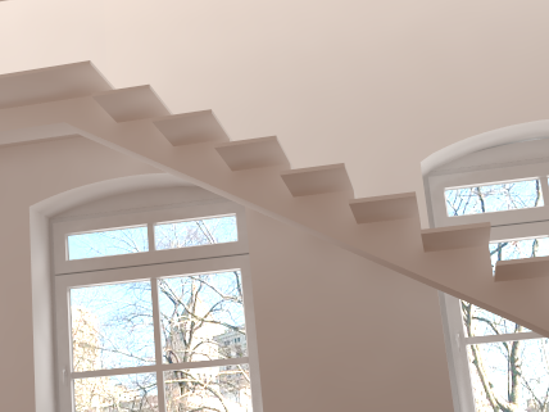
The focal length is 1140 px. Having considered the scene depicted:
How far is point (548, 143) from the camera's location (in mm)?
6683

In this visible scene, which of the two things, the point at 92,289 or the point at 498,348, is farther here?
the point at 92,289

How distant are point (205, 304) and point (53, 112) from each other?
286 centimetres

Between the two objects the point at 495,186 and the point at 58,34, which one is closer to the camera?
the point at 58,34

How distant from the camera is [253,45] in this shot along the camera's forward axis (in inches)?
264

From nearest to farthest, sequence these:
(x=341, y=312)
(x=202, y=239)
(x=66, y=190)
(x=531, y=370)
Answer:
1. (x=341, y=312)
2. (x=66, y=190)
3. (x=531, y=370)
4. (x=202, y=239)

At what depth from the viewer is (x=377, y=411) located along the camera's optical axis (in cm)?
615

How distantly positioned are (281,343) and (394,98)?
1512 millimetres

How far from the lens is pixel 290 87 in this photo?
261 inches

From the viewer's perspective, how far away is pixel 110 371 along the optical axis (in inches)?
266

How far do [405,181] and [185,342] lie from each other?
2796 millimetres

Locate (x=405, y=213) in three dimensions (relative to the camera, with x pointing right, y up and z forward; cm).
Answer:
(62, -3, 557)

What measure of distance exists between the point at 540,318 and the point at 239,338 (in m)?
3.38

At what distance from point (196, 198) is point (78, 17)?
1344 mm

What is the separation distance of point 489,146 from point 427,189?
0.42 m

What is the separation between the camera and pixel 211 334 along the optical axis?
8520mm

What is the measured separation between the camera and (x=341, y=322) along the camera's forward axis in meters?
6.28

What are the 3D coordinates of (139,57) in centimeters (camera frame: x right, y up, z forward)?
(-82, 90, 682)

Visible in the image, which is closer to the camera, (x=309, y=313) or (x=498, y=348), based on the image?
(x=309, y=313)

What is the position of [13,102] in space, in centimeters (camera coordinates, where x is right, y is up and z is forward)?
(-141, 56, 605)

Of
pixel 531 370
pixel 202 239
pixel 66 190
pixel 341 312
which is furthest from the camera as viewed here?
pixel 202 239

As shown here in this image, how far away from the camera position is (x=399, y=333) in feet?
20.4

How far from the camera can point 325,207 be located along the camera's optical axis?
5745mm
